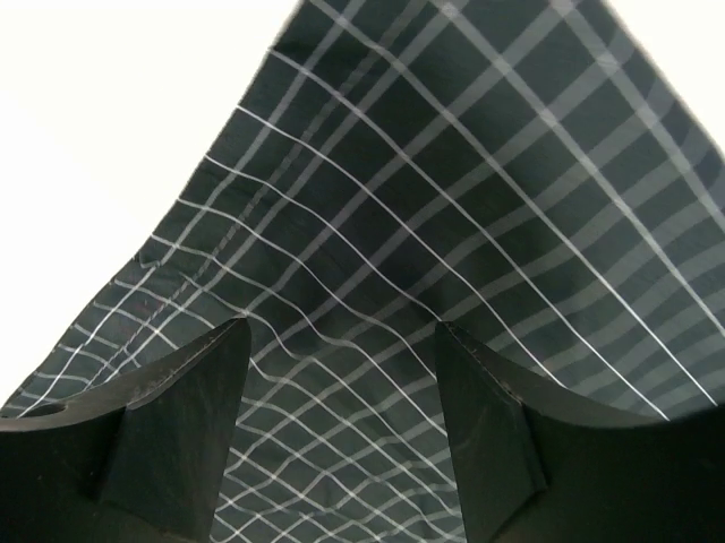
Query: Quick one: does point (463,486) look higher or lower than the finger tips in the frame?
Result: lower
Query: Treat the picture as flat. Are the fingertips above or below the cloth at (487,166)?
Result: below
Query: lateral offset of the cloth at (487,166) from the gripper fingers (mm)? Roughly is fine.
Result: right 41 millimetres
